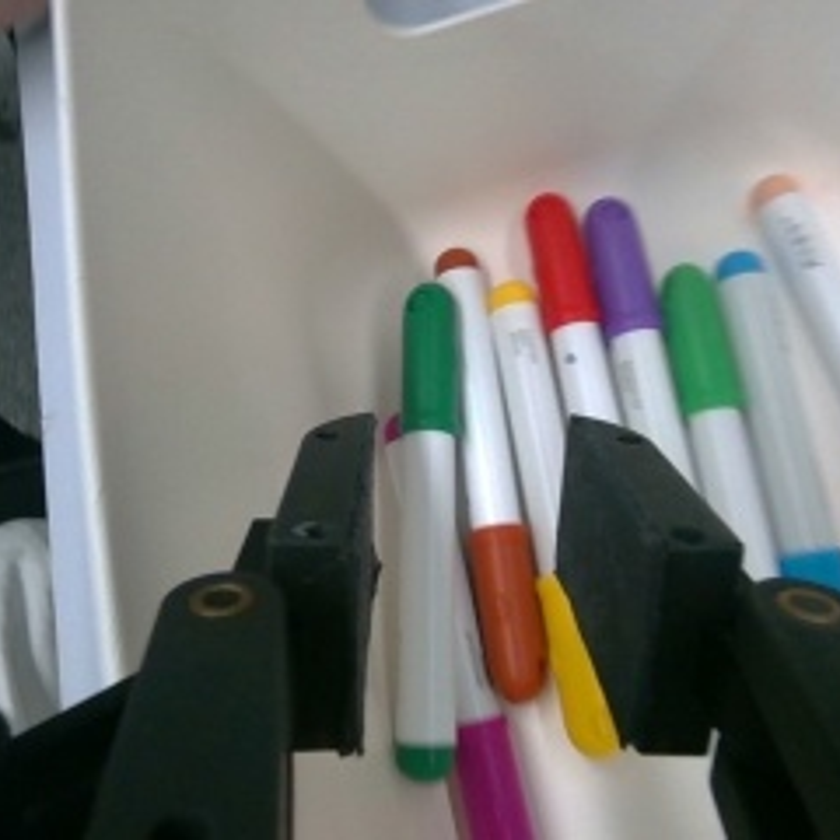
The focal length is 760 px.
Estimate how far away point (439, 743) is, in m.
0.186
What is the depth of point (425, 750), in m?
0.185
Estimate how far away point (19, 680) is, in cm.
32.2
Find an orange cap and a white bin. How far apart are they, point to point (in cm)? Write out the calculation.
Orange cap: at (512, 621), depth ≈ 20.0 cm
White bin: at (274, 148), depth ≈ 18.5 cm
Offset in the image plane ≈ 13.3 cm
Depth offset = 20.0 − 18.5 = 1.5 cm
Total distance = √(offset in the image plane² + depth offset²) = √(13.3² + 1.5²) = 13.4 cm
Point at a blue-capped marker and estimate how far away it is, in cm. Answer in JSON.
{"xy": [810, 554], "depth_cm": 19.2}
